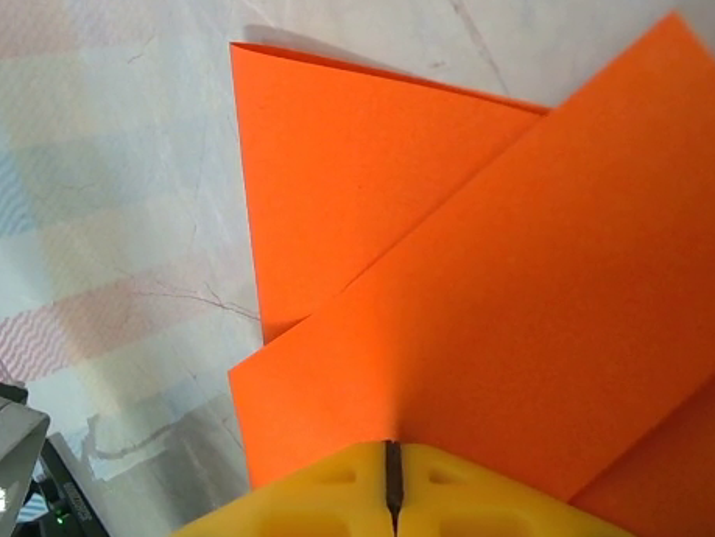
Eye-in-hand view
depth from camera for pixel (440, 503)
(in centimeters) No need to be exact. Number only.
7
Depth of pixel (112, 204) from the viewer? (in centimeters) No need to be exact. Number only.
17
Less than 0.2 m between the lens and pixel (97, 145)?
Yes.
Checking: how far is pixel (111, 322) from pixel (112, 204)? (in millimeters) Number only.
61
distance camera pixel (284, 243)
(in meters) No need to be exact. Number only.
0.10
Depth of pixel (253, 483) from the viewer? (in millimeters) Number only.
149
